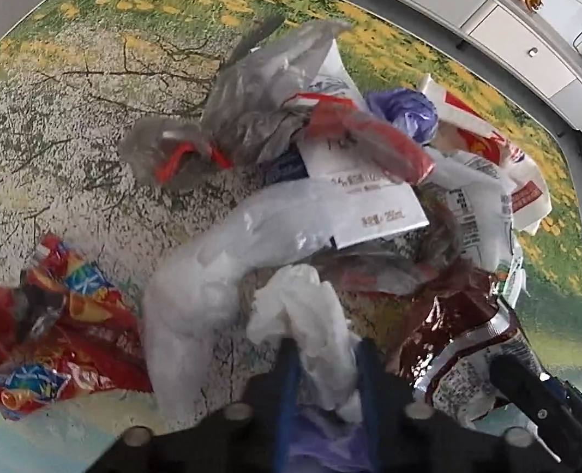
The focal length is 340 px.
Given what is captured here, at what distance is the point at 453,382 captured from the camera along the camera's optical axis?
139 mm

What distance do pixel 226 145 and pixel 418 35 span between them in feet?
4.748

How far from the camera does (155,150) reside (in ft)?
0.401

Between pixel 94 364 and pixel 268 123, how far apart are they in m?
0.114

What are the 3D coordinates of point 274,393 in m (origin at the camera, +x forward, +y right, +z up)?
(0.085, -0.005, -0.043)

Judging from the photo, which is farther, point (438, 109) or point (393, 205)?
point (438, 109)

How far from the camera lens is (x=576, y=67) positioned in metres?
0.977

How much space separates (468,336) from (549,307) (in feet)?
0.478

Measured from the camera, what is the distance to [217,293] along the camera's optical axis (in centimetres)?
11.8

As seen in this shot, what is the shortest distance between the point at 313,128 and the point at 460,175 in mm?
84

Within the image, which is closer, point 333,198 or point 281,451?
point 281,451

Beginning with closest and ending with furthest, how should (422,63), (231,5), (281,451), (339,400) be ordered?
(281,451) < (339,400) < (231,5) < (422,63)

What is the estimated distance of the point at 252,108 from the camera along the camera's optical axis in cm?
13.2

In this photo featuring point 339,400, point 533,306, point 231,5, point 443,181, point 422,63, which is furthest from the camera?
point 422,63

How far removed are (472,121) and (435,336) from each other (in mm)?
139

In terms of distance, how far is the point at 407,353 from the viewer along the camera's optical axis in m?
0.140

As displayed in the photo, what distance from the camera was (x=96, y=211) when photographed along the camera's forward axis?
5.59 inches

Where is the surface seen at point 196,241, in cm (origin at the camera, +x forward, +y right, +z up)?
(12.3, -3.6, -0.2)

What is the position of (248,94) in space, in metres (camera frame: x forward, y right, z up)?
(0.131, -0.019, 0.059)

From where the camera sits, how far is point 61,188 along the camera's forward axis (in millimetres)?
140

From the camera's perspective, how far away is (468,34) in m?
1.088

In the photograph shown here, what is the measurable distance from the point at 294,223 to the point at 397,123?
82 millimetres

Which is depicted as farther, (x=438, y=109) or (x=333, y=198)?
(x=438, y=109)
